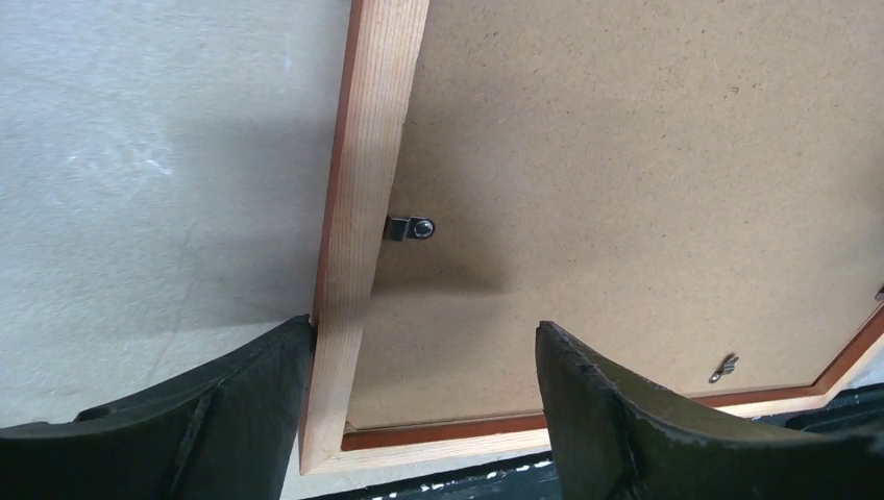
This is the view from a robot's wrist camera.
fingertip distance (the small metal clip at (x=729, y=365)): 8 inches
